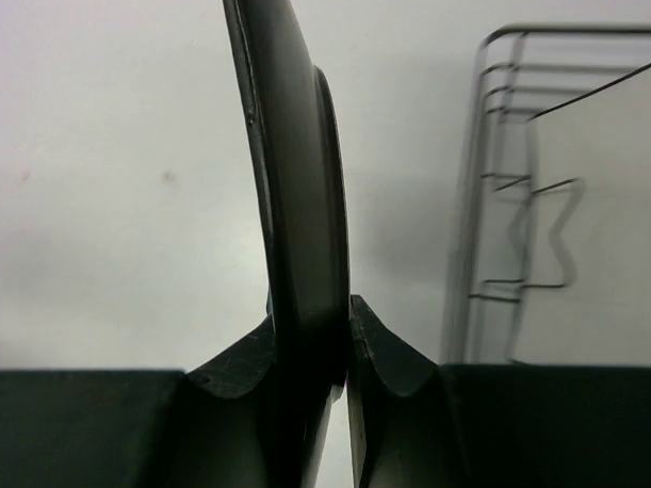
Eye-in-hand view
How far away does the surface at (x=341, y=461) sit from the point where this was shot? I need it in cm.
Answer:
39.2 centimeters
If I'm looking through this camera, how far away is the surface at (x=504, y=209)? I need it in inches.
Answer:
15.3 inches
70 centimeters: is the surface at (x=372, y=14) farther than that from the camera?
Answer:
no
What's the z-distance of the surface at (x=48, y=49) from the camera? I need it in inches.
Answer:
20.3 inches
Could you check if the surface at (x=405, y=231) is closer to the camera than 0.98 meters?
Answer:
yes
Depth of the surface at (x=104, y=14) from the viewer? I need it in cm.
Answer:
50.5 centimeters
